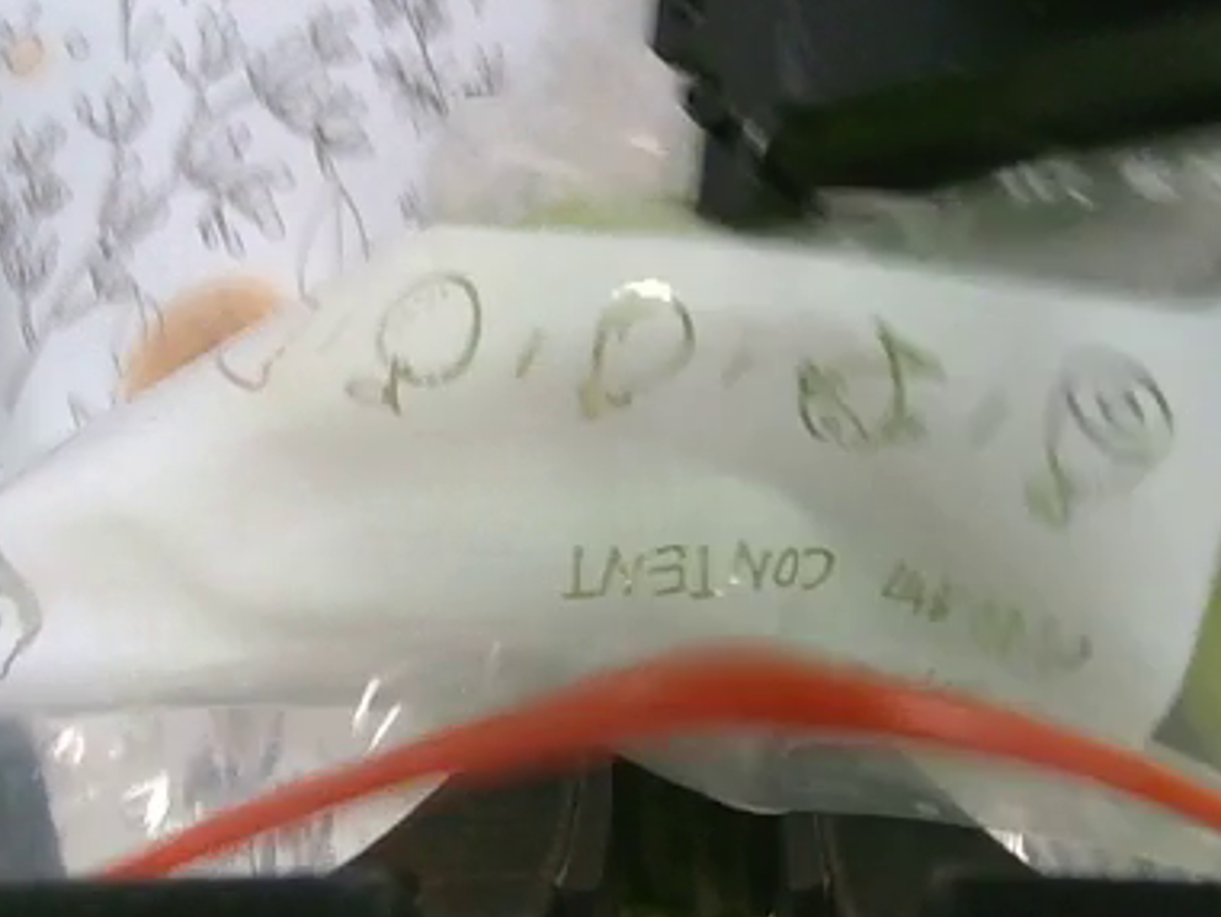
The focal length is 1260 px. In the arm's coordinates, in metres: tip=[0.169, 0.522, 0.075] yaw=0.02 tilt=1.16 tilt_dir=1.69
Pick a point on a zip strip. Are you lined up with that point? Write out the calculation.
Zip strip: pixel (751, 700)
Where the gripper would land if lowered straight down: (710, 657)
Offset right in the picture ≈ 0.013 m
Offset up in the picture ≈ -0.010 m
Picture right, in the arm's axes = (cos(yaw), sin(yaw)) = (cos(0.02), sin(0.02)) = (1.000, 0.020)
Picture up, in the arm's axes = (-sin(yaw), cos(yaw)) = (-0.020, 1.000)
Move = offset right × picture right + offset up × picture up = 0.013 × (1.000, 0.020) + (-0.010) × (-0.020, 1.000) = (0.013, -0.010) m
Goal = tip + move = (0.169, 0.522) + (0.013, -0.010) = (0.182, 0.512) m
Distance to move = √(0.013² + (-0.010)²) = 0.016 m
Lined up (within 0.02 m)? 0.016 < 0.02, so yes
